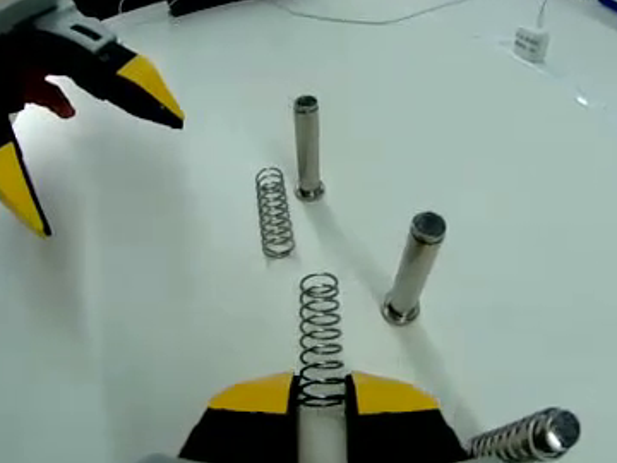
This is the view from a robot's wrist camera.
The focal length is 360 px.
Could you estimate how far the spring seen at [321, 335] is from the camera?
~147 mm
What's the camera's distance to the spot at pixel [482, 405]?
~121 mm
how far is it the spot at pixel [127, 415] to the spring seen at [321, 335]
~90 mm
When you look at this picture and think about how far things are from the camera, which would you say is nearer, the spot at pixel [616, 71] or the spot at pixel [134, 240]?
the spot at pixel [134, 240]
